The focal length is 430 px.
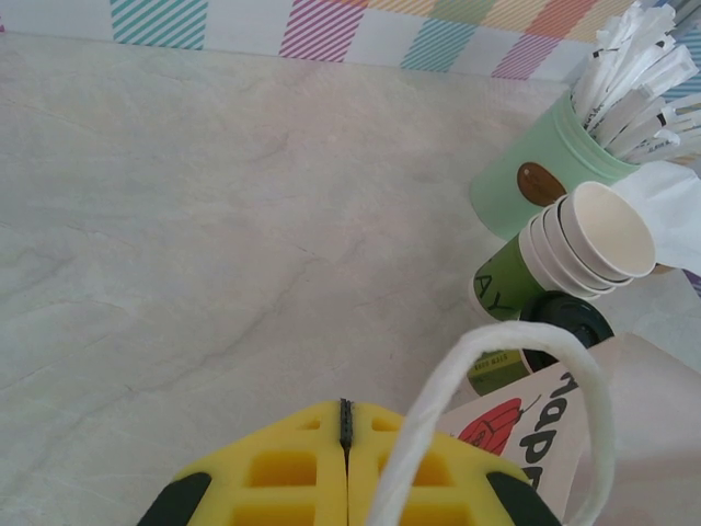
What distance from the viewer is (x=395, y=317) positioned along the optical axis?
0.42 m

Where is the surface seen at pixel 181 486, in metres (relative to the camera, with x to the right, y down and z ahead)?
(-0.023, 0.032, 0.061)

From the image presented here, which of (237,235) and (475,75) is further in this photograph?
(475,75)

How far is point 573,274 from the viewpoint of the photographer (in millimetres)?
343

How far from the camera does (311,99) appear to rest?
50.2 centimetres

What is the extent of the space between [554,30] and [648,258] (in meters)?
0.45

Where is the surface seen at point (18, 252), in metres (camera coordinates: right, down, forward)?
(-0.243, -0.009, 0.316)

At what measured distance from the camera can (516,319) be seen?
1.404 feet

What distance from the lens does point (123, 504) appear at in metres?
0.28

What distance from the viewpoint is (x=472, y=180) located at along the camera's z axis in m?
0.55

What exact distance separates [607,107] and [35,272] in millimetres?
494

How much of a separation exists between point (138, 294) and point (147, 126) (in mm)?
169

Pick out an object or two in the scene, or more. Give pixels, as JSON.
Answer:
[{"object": "takeout coffee", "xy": [561, 320]}]

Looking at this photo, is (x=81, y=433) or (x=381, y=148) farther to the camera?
(x=381, y=148)

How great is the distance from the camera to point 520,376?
0.34 meters

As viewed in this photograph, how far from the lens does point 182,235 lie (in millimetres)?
371

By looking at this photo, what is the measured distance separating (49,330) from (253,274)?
0.510 ft

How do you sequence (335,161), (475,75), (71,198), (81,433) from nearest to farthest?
(81,433), (71,198), (335,161), (475,75)
